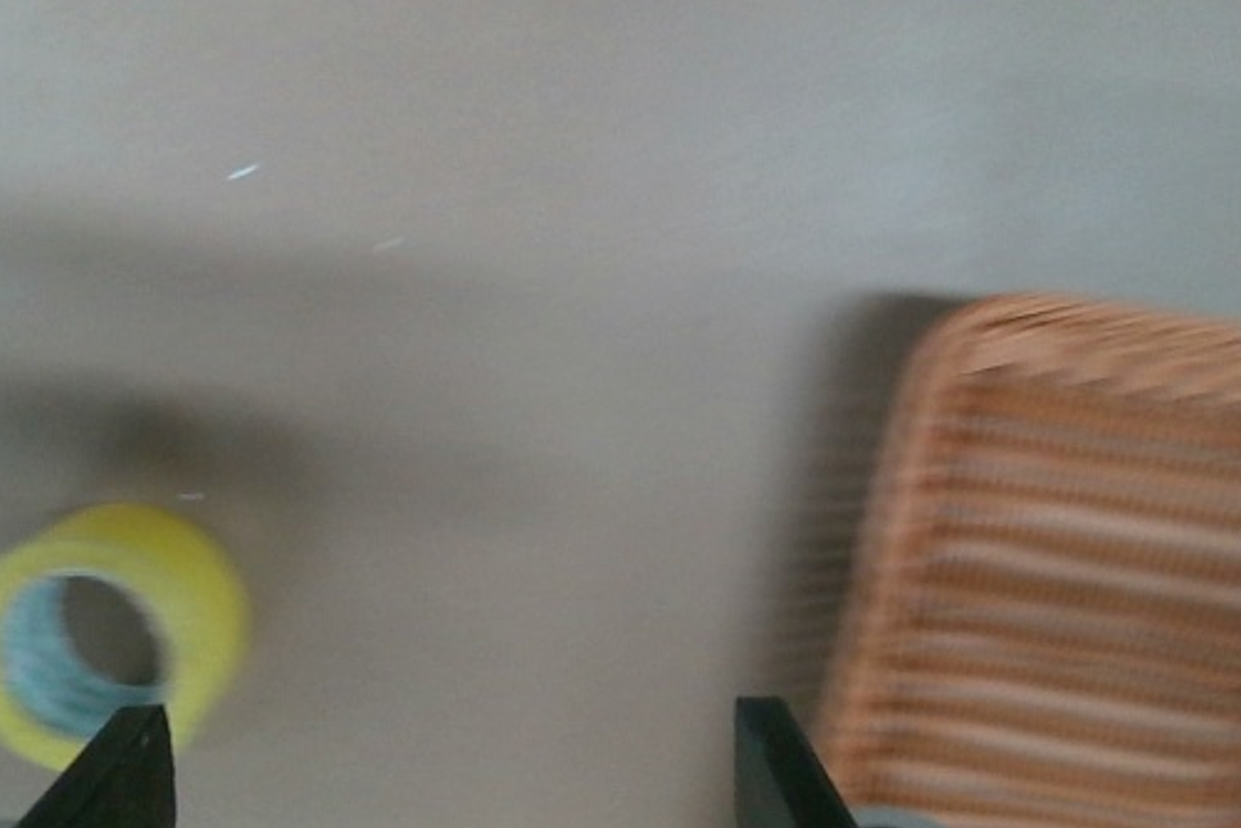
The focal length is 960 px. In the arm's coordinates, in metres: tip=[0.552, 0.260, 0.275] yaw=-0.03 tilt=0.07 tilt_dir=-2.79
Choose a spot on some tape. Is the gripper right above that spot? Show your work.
Tape: at (30, 688)
Going straight down, the gripper lands at: (524, 421)
Gap right in the image: about -0.216 m
Gap up in the image: about -0.113 m
Image right, in the arm's axes = (cos(yaw), sin(yaw)) = (cos(-0.03), sin(-0.03)) = (1.000, -0.030)
Image up, in the arm's axes = (-sin(yaw), cos(yaw)) = (0.030, 1.000)
Move = gap right * image right + gap up * image up = -0.216 * (1.000, -0.030) + (-0.113) * (0.030, 1.000) = (-0.219, -0.107) m
Target = tip + move = (0.552, 0.260) + (-0.219, -0.107) = (0.333, 0.153) m
Distance to move = sqrt((-0.219)^2 + (-0.107)^2) = 0.244 m
Lined up (within 0.02 m)? 0.244 >= 0.02, so no
